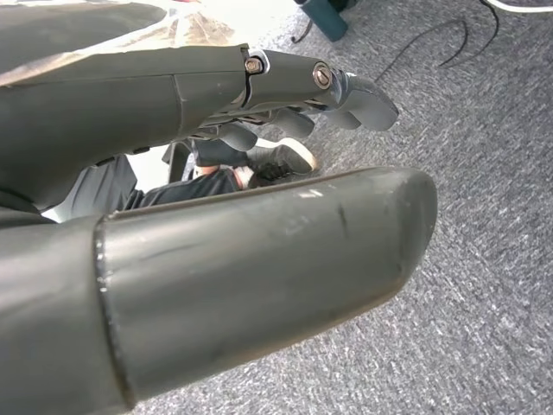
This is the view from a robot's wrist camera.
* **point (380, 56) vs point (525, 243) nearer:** Point (525, 243).
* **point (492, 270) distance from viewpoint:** 60.2 cm.
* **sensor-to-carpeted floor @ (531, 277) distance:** 56.1 cm.
